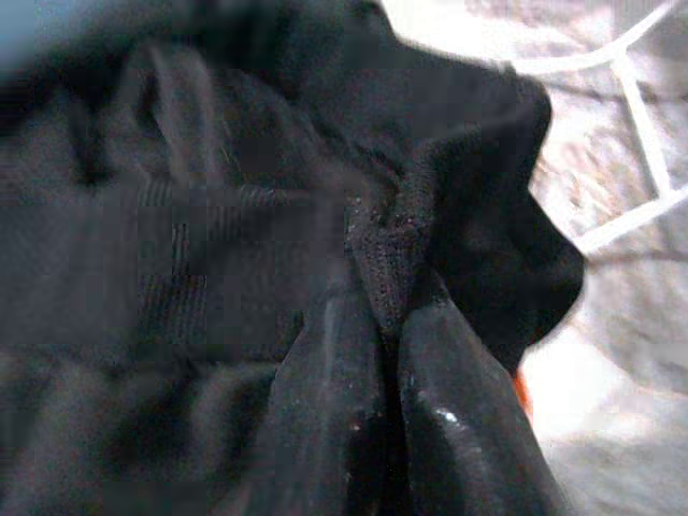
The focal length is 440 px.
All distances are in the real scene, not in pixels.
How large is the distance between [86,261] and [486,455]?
79 mm

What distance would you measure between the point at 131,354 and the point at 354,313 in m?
0.05

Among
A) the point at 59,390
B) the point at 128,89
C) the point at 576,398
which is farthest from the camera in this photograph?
the point at 576,398

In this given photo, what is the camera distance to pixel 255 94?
0.383ft

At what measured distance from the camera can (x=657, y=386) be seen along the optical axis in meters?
0.71

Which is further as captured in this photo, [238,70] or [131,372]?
[238,70]

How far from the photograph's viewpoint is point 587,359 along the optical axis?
745 millimetres

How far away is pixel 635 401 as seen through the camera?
2.337 feet

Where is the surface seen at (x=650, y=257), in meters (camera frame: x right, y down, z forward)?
(0.574, -0.001, 0.819)

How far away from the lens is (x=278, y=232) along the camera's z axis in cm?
8.9

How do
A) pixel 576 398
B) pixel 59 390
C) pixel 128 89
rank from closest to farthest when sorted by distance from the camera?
pixel 59 390 < pixel 128 89 < pixel 576 398

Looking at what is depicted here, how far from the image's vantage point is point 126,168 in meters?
0.10

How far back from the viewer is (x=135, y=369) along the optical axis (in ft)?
0.28

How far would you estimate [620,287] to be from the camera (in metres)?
0.80

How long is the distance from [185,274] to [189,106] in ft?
0.14

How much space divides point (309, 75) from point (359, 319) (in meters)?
0.09

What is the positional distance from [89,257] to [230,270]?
2.7 cm

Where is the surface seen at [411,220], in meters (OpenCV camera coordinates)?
(0.010, -0.006, 0.070)

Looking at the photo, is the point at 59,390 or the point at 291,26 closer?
the point at 59,390

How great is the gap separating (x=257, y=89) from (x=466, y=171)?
6.4cm

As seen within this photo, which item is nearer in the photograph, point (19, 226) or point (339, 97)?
point (19, 226)

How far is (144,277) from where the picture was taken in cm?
8.4

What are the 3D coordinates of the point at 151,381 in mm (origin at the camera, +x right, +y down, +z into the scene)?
(-37, 24, 83)
